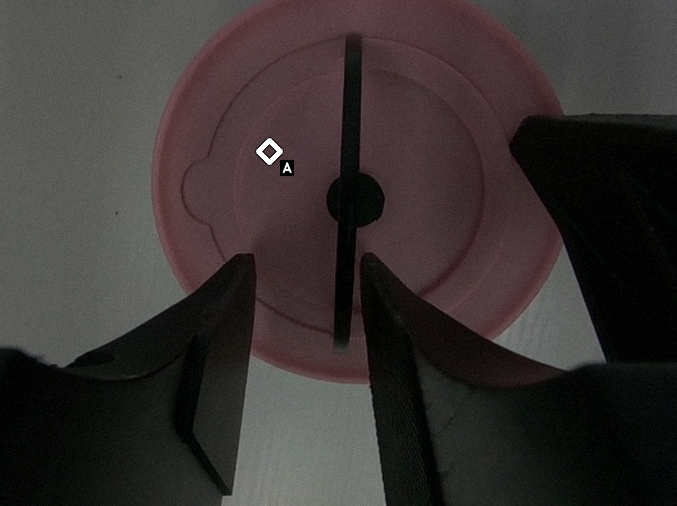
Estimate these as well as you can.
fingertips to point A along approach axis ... 2.3cm.
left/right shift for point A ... 1.0cm left.
